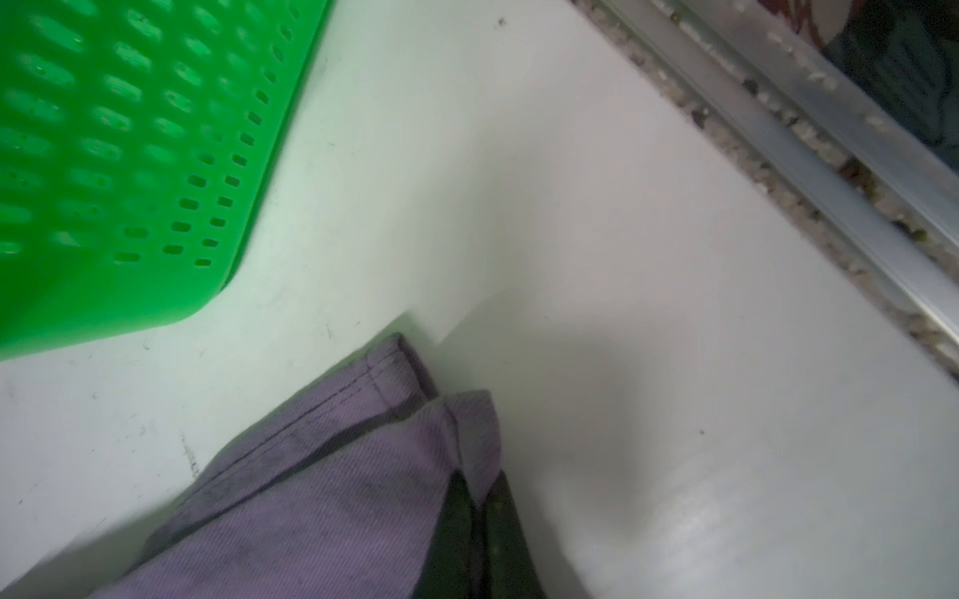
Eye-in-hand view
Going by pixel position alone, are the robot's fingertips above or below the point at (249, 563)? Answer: above
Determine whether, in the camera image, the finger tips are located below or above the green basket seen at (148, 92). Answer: below
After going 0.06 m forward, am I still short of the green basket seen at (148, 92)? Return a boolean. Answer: false
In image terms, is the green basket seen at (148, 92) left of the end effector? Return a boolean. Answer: true
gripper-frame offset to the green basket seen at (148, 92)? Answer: left 0.085 m, up 0.093 m, forward 0.035 m
